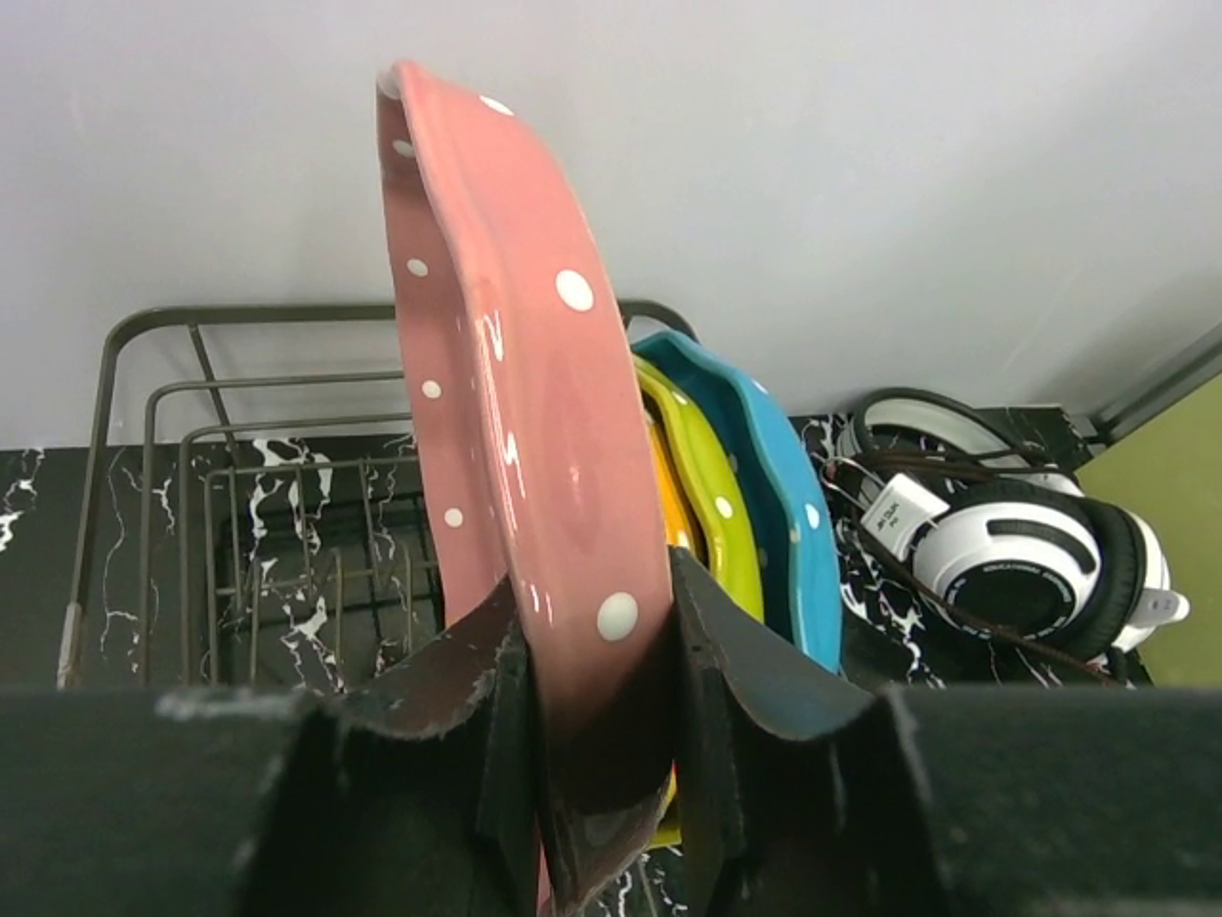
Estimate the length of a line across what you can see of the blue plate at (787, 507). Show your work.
True size ≈ 12.0 cm
Edges: (690, 338), (839, 646)
Size in the image = √((839 − 690)² + (646 − 338)²) = 342 px
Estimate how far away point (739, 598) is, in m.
0.22
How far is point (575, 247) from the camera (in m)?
0.11
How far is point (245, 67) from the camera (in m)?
0.23
